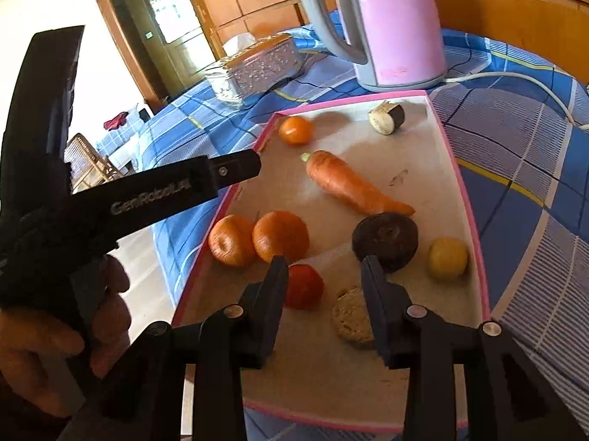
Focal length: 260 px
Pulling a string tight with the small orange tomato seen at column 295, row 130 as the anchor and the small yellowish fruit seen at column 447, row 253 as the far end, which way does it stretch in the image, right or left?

right

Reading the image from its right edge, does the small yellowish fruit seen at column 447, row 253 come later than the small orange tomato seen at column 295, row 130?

no

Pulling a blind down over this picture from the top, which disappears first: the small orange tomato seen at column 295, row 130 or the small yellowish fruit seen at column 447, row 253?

the small orange tomato

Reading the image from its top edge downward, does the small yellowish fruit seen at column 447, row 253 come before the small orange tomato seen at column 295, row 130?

no

